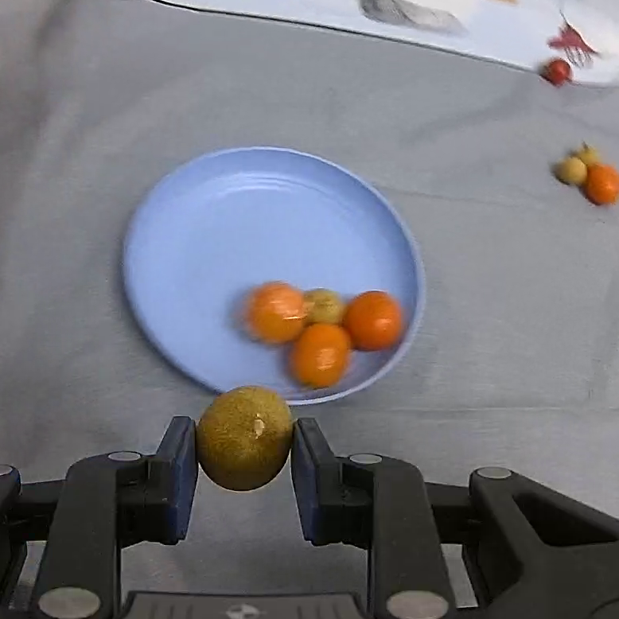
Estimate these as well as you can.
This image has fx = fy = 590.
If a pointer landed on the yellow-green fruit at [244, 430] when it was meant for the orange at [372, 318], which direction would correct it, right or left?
right
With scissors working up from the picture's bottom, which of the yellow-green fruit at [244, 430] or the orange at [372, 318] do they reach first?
the yellow-green fruit
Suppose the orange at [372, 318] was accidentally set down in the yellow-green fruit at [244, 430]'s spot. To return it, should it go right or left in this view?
right
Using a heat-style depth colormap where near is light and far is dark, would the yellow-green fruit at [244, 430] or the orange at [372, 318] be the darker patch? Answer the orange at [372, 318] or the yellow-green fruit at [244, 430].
the orange
